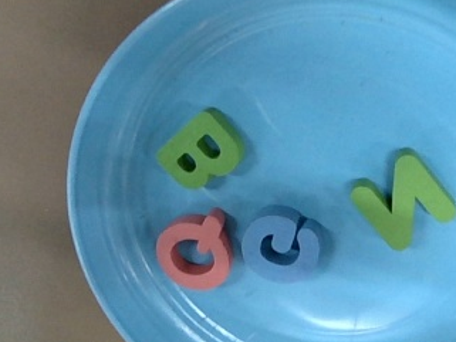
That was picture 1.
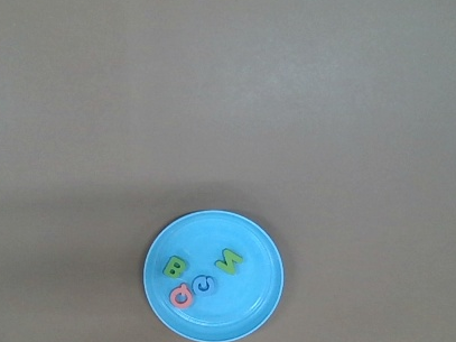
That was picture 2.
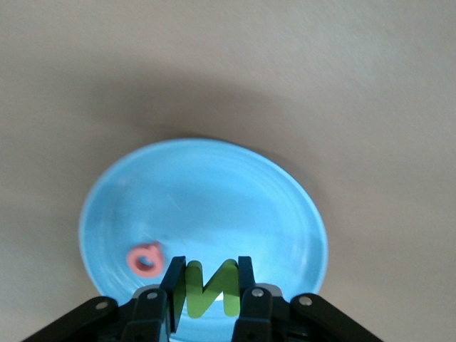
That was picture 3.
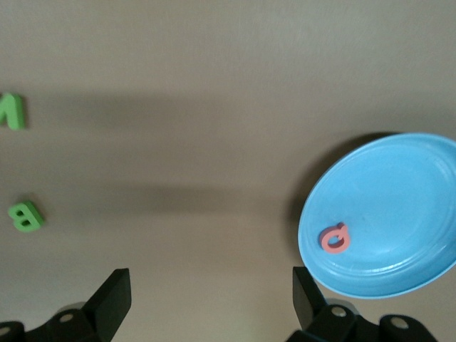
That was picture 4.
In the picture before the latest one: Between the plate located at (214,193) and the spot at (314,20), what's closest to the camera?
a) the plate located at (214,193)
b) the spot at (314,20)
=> b)
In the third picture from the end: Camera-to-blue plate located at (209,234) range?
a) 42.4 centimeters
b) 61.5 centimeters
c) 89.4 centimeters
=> b)
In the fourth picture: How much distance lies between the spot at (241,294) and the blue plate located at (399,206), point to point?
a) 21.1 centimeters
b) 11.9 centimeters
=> a)
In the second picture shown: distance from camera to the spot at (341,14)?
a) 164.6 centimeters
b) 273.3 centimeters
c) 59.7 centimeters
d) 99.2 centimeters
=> c)
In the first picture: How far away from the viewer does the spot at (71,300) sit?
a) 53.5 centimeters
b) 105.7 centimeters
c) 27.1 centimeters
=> c)
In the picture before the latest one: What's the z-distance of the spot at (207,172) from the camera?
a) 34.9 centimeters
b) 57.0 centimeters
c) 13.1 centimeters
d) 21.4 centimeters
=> d)
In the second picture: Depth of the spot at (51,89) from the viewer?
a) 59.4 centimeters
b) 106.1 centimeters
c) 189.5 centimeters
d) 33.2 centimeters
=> a)
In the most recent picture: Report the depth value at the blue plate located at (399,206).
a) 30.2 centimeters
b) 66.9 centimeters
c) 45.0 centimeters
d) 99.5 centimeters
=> a)
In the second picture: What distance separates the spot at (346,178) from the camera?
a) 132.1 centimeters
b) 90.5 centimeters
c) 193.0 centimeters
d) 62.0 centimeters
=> d)
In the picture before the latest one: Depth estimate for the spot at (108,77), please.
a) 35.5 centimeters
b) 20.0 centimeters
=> b)
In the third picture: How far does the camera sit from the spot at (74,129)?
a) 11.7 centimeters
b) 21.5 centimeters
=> b)
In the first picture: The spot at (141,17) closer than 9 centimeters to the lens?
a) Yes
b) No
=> b)
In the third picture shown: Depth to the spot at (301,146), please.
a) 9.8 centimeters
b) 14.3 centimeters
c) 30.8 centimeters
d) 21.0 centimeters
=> d)
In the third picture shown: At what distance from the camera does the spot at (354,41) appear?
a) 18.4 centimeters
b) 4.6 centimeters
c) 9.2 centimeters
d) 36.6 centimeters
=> a)
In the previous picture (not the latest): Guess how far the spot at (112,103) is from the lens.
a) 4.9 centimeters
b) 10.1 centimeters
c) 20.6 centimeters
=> c)
